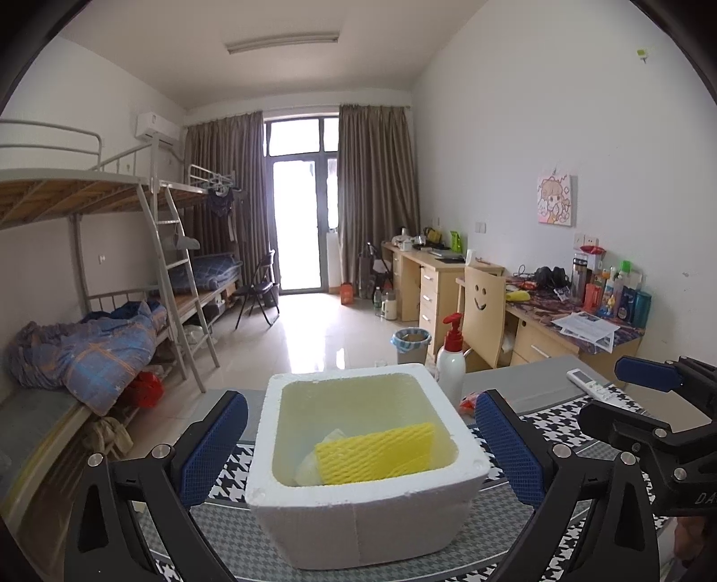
Find a white foam box and give the pixel. (Use skip if it's out of view.)
x=365, y=506

How far away does the yellow ribbed foam sheet sit from the point where this was shot? Measure in m. Use a full sentence. (Use skip if it's out of view.)
The camera sees the yellow ribbed foam sheet at a depth of 0.22 meters.

